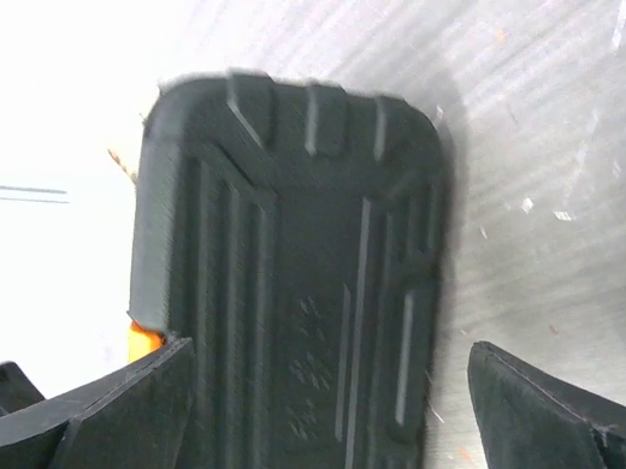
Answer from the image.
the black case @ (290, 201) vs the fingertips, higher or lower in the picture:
higher
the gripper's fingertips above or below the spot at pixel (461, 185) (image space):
below
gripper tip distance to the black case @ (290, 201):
78mm
